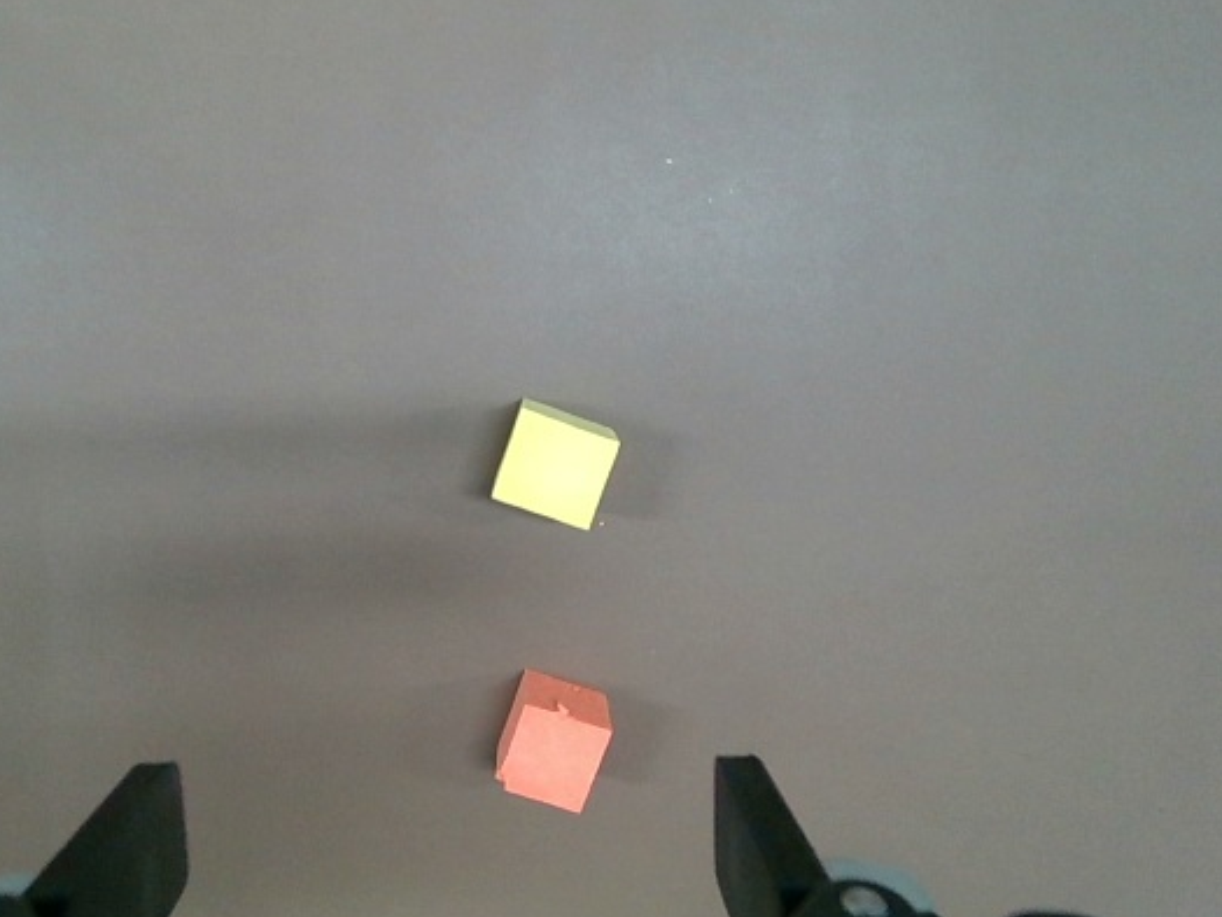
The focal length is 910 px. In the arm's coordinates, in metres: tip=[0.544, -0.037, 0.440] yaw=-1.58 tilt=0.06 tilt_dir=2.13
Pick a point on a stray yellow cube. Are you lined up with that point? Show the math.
Stray yellow cube: at (560, 456)
Where the gripper would land: (519, 447)
Gap right in the picture ≈ 0.025 m
Gap up in the picture ≈ -0.006 m
Picture right, in the arm's axes = (cos(yaw), sin(yaw)) = (cos(-1.58), sin(-1.58)) = (-0.009, -1.000)
Picture up, in the arm's axes = (-sin(yaw), cos(yaw)) = (1.000, -0.009)
Move = gap right × picture right + gap up × picture up = 0.025 × (-0.009, -1.000) + (-0.006) × (1.000, -0.009) = (-0.006, -0.025) m
New position = tip + move = (0.544, -0.037) + (-0.006, -0.025) = (0.538, -0.062) m
Length of the move = √((-0.006)² + (-0.025)²) = 0.026 m
Lined up (within 0.02 m)? 0.026 ≥ 0.02, so no
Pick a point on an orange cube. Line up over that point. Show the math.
Orange cube: at (556, 740)
Where the gripper would land: (519, 447)
Gap right in the picture ≈ 0.021 m
Gap up in the picture ≈ -0.189 m
Picture right, in the arm's axes = (cos(yaw), sin(yaw)) = (cos(-1.58), sin(-1.58)) = (-0.009, -1.000)
Picture up, in the arm's axes = (-sin(yaw), cos(yaw)) = (1.000, -0.009)
Move = gap right × picture right + gap up × picture up = 0.021 × (-0.009, -1.000) + (-0.189) × (1.000, -0.009) = (-0.189, -0.019) m
New position = tip + move = (0.544, -0.037) + (-0.189, -0.019) = (0.355, -0.056) m
Length of the move = √((-0.189)² + (-0.019)²) = 0.190 m
Already lined up (within 0.02 m)? 0.190 ≥ 0.02, so no
